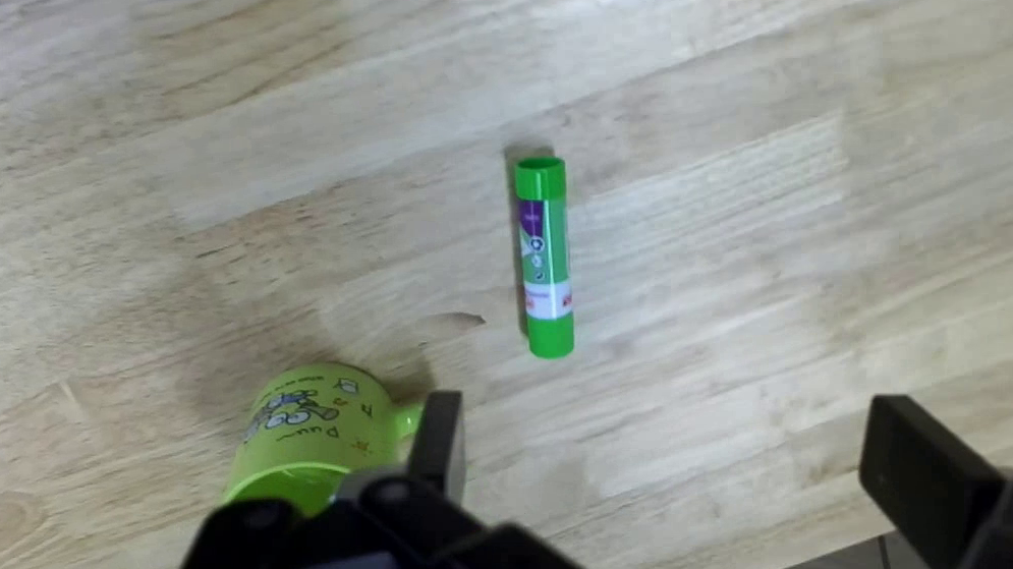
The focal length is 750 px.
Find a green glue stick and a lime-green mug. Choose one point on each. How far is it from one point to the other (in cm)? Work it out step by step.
Green glue stick: at (540, 172), depth ≈ 36.2 cm
Lime-green mug: at (327, 421), depth ≈ 36.3 cm
Offset in the image plane ≈ 15.9 cm
Depth offset = 36.3 - 36.2 = 0.1 cm
Distance = √(offset in the image plane² + depth offset²) = √(15.9² + 0.1²) = 15.9 cm
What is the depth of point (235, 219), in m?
0.38
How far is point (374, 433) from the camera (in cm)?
37.7
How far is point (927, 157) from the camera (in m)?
0.42
